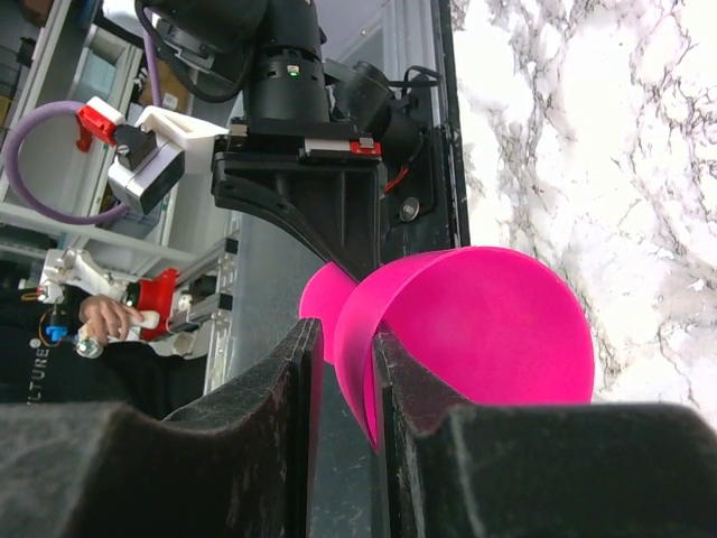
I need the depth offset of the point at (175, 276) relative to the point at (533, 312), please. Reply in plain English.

The point at (175, 276) is 86.3 centimeters farther back.

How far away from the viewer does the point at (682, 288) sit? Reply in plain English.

About 29.8 centimeters from the camera.

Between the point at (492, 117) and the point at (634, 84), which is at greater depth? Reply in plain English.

the point at (492, 117)

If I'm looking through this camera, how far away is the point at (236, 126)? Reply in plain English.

I'd estimate 24.2 centimeters.

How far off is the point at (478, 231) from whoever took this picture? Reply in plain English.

Maybe 44.4 centimeters.

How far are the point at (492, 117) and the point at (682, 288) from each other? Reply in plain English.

My estimate is 25.6 centimeters.

